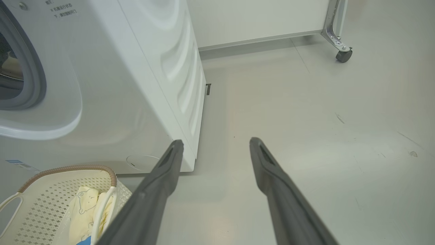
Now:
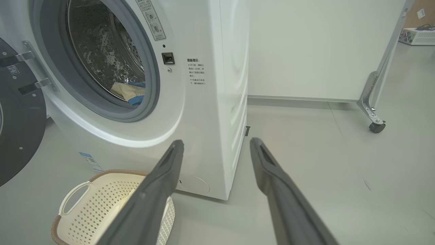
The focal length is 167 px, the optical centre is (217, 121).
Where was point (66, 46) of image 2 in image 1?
out of view
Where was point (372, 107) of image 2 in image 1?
[337, 36]
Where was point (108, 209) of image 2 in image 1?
[61, 215]
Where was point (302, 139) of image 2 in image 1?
[268, 85]
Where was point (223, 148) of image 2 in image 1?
[157, 112]
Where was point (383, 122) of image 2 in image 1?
[350, 49]
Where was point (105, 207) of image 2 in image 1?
[56, 213]
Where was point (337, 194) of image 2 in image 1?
[310, 134]
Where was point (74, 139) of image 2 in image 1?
out of view
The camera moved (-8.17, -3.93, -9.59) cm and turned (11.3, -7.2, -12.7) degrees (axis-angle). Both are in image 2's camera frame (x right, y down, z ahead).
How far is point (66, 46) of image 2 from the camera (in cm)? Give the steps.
Match in image 1: out of view, so can't triangulate
Depth ~ 42.3 cm
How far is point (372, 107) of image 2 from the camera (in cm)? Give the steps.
Match in image 1: (337, 36)
Lens distortion: too large to triangulate
Depth ~ 83.5 cm
